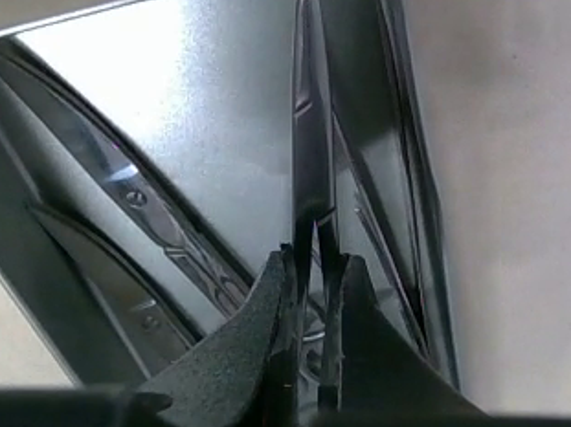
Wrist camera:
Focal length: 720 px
Question: how far away is pixel [472, 376] from the camera in this shot
Answer in mm. Return JSON.
Answer: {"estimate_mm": 222}

Question: Quick one: depth of pixel [470, 54] (mm)? Return JSON.
Answer: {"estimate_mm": 150}

Question: Find the depth of pixel [133, 114]. Answer in mm. Return JSON.
Answer: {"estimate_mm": 156}

Question: Tell me how far into the scene pixel [349, 398] sits, measured from the camera. Answer in mm. Return JSON.
Answer: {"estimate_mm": 77}

Question: Depth to pixel [278, 341], please. Answer in mm. Return JSON.
Answer: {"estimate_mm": 97}

Question: Based on this photo, what's the distance between pixel [98, 228] and pixel [467, 317] (mm)? Return JSON.
Answer: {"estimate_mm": 104}

